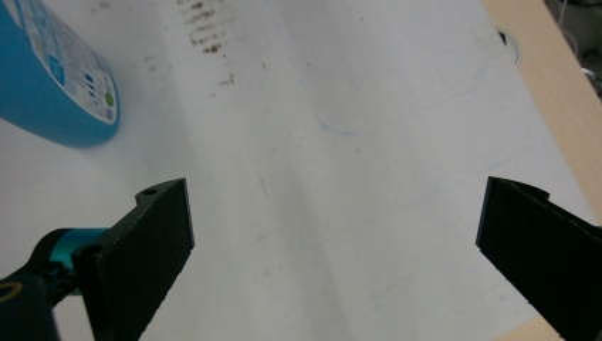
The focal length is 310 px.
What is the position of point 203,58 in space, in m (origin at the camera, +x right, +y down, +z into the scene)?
(-0.085, -0.097, 0.269)

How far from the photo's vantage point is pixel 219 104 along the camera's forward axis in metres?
0.262

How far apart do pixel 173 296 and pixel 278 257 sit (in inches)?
3.29

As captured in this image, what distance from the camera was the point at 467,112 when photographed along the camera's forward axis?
282mm

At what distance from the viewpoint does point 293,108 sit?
0.267 metres

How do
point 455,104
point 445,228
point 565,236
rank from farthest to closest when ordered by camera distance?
1. point 455,104
2. point 445,228
3. point 565,236

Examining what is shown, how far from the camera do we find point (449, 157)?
0.273 m

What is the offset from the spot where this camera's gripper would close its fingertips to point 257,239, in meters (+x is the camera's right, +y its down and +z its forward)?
(-0.043, 0.048, 0.133)

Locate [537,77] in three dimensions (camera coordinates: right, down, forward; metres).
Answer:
(0.244, -0.095, 0.315)

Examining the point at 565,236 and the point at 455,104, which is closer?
the point at 565,236

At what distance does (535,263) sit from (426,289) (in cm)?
19.3

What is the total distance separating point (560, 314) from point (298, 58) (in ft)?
0.828

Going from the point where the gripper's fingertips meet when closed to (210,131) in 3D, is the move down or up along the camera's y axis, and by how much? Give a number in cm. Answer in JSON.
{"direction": "up", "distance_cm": 3.9}

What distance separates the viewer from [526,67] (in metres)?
0.316

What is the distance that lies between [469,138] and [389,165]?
0.264ft

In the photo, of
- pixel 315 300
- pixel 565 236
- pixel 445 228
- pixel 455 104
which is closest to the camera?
pixel 565 236

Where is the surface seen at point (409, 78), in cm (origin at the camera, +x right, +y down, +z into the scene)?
(10.0, -8.4, 28.3)

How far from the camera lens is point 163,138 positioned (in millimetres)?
253

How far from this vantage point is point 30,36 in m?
0.163

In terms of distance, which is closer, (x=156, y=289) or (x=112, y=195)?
(x=156, y=289)

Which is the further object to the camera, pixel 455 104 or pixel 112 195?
pixel 455 104

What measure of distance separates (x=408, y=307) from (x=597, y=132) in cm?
26.7

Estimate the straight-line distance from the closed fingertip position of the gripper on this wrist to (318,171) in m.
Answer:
0.147

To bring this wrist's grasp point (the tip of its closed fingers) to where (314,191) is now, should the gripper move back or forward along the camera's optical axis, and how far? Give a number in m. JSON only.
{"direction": "forward", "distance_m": 0.144}

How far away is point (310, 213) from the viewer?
252mm

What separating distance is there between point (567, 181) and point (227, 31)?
0.336m

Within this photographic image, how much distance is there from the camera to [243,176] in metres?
0.253
